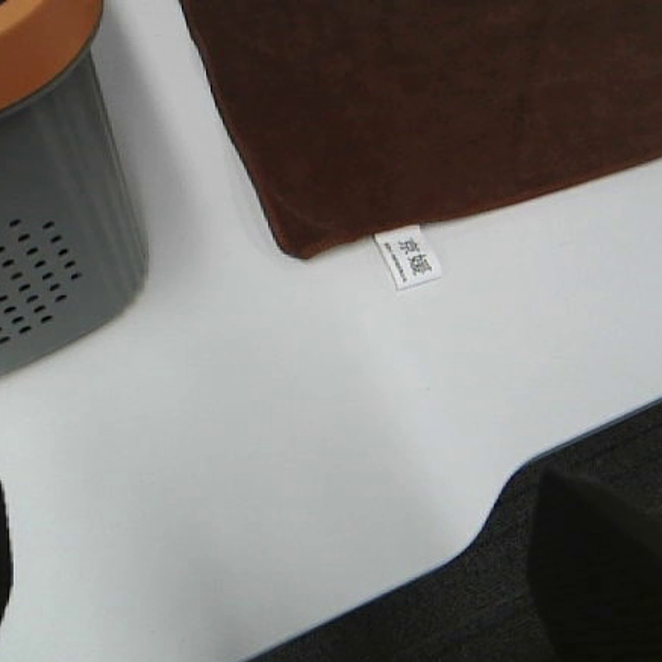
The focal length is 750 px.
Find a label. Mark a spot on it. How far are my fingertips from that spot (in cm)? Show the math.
Where the fingertips would meet: pixel (269, 526), depth ≈ 12.1 cm
Label: pixel (408, 256), depth ≈ 39.6 cm
Forward = object depth - fingertip depth = 39.6 - 12.1 = 27.5 cm
Right of the fingertips ≈ 7.3 cm
Down from the fingertips ≈ -7.1 cm
Straight-line distance = sqrt(forward^2 + right^2 + down^2) = sqrt(27.5^2 + 7.3^2 + (-7.1)^2) = 29.3 cm
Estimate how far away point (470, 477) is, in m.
0.345
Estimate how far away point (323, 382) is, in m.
0.368
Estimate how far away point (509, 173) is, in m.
0.417
